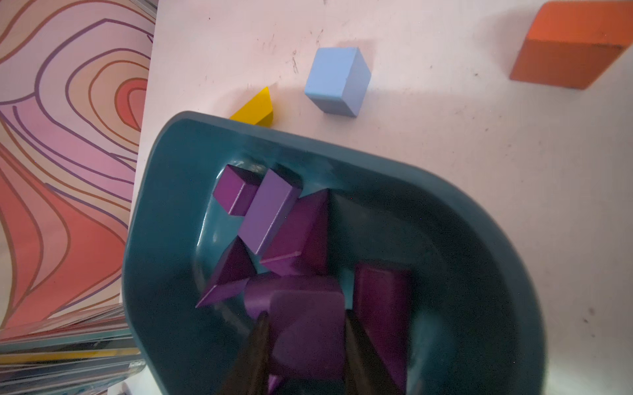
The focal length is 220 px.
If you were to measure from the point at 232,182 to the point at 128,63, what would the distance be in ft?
1.33

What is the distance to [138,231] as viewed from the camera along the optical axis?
0.19 metres

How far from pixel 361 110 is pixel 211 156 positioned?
13.9 centimetres

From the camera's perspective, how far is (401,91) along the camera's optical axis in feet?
0.49

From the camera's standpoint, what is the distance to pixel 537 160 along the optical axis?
11.0 cm

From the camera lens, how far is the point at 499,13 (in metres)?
0.12

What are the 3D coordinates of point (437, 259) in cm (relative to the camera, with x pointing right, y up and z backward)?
(7.5, -3.3, -12.6)

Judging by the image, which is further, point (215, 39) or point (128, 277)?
point (215, 39)

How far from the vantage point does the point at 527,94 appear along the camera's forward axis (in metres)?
0.11

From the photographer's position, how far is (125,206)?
401mm

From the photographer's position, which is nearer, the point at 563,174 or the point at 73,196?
the point at 563,174

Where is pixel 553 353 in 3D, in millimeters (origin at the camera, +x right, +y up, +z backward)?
(113, -66, -100)

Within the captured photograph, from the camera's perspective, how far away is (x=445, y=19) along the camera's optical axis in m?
0.14

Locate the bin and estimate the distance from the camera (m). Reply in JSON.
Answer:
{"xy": [164, 178], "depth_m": 0.191}

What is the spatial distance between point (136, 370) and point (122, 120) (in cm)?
37.0

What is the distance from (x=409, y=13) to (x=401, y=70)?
3.8 centimetres

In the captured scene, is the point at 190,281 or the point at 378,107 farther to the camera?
the point at 190,281

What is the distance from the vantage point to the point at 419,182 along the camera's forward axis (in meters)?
0.08

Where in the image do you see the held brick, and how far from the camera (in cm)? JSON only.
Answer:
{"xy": [308, 321], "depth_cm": 8.9}
